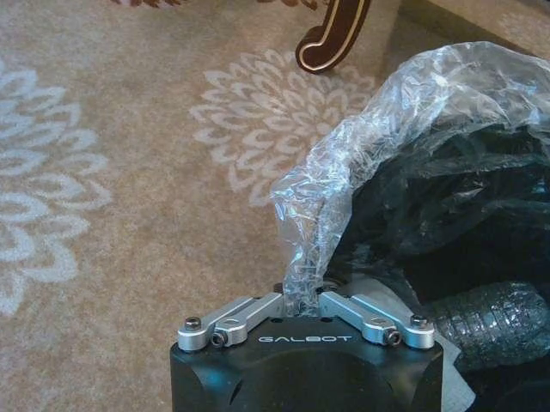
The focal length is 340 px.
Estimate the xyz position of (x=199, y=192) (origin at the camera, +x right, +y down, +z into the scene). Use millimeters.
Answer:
(-107, -25, 469)

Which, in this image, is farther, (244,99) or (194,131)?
(244,99)

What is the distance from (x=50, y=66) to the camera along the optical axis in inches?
20.11

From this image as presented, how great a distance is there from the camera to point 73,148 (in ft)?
1.476

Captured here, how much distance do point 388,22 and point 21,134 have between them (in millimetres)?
890

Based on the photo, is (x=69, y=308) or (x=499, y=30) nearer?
(x=69, y=308)

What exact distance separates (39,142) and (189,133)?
7.72 inches

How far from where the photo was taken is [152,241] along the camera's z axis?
1.358 ft

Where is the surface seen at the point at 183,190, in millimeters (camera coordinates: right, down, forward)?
(-128, -27, 463)

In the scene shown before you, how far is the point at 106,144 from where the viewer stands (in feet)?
1.533

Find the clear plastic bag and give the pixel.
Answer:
(344, 172)

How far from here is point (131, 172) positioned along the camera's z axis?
45.6 cm

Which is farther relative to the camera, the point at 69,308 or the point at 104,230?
the point at 104,230

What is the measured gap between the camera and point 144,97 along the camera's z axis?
1.745ft

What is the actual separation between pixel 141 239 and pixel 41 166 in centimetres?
16.1

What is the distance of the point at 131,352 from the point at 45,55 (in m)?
0.472

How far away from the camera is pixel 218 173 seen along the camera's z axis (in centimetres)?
49.4

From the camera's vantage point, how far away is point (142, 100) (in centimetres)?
52.6
